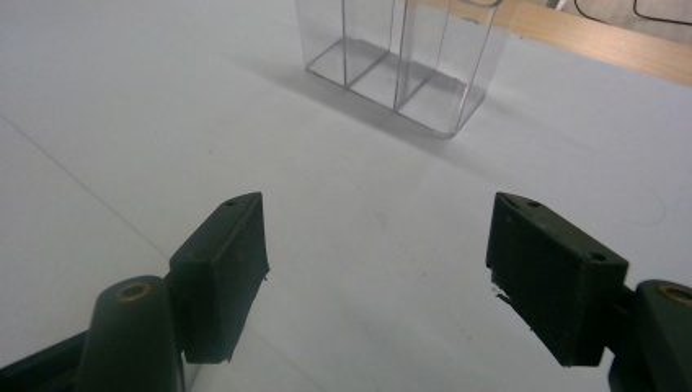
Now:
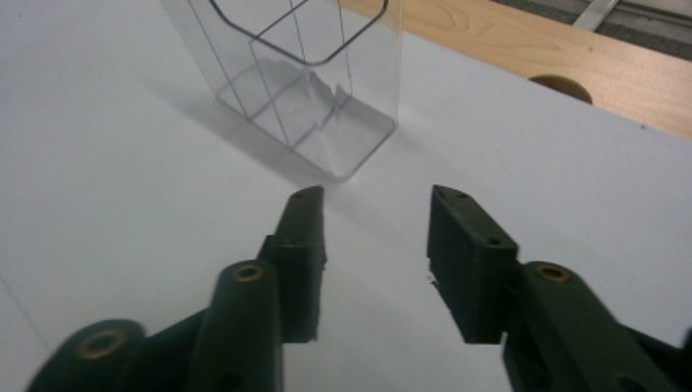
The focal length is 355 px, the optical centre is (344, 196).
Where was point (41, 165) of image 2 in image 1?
[51, 65]
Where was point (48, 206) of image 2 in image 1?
[60, 90]
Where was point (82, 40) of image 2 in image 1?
out of view
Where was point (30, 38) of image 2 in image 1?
out of view
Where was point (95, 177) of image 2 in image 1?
[101, 71]
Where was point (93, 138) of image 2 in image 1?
[97, 47]
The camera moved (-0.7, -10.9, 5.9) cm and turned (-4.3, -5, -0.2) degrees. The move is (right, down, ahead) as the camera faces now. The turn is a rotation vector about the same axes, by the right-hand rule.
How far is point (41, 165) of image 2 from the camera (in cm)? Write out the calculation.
Same point in image 1: (51, 65)
Lens distortion: small
Corrected for the turn = (51, 65) rotated by (4.3, 5, 0.2) degrees = (93, 43)
Parallax in y = 43 - 165 = -122 px
Pixels from centre = 43 - 196 = -153 px
Depth = (focal length · move down - pixels from centre · move ahead) / parallax = (355 · (-10.9) - (-153) · 5.9) / (-122) = (-3869.5 - (-902.7)) / (-122) = -2966.8 / (-122) = 24.3 cm
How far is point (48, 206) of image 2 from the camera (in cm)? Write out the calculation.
Same point in image 1: (60, 90)
Lens distortion: small
Corrected for the turn = (60, 90) rotated by (4.3, 5, 0.2) degrees = (102, 67)
Parallax in y = 67 - 206 = -139 px
Pixels from centre = 67 - 196 = -129 px
Depth = (focal length · move down - pixels from centre · move ahead) / parallax = (355 · (-10.9) - (-129) · 5.9) / (-139) = (-3869.5 - (-761.1)) / (-139) = -3108.4 / (-139) = 22.4 cm
